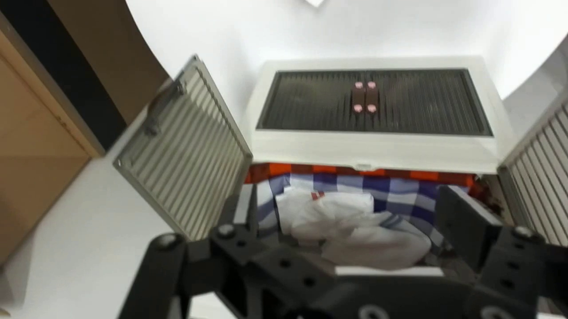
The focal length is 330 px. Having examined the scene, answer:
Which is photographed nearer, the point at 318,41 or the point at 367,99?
the point at 367,99

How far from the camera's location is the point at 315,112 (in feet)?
2.075

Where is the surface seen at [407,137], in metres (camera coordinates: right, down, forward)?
(0.195, -0.037, 0.522)

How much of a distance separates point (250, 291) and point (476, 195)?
50.4 cm

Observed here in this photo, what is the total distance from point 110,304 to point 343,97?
0.756 m

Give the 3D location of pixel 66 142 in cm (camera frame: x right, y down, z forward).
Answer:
(-79.1, -6.6, 117.6)

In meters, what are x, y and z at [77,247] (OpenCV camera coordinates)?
(-0.623, 0.259, 0.977)

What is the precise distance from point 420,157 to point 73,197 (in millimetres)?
1153

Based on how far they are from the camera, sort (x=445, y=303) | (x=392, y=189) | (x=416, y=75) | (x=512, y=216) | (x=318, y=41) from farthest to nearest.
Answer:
1. (x=318, y=41)
2. (x=416, y=75)
3. (x=392, y=189)
4. (x=512, y=216)
5. (x=445, y=303)

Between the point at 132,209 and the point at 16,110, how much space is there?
0.466 metres

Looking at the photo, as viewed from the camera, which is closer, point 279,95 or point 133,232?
point 279,95

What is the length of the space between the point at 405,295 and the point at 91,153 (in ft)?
4.601

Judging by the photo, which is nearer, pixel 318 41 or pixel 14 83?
pixel 318 41

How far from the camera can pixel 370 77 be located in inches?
26.68

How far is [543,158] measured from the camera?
1.304 feet

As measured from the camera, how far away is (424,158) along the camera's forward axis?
49.8 cm

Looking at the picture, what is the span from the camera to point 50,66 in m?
1.060

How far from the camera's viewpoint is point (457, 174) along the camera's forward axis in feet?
1.631

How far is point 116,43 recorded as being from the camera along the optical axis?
1.313 m

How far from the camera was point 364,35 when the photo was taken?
0.706 m

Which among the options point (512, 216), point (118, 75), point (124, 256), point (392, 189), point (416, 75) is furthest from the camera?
point (118, 75)

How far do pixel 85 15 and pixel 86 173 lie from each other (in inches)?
22.80

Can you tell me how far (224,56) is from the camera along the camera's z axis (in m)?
0.825
